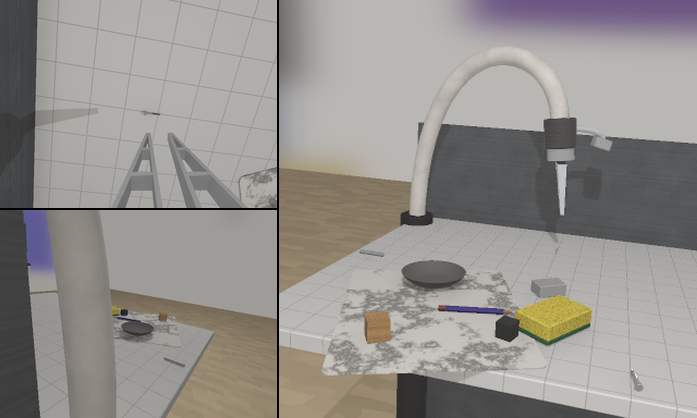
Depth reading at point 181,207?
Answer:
About 308 mm
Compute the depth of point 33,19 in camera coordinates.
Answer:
About 212 mm
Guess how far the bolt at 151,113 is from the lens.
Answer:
About 255 mm
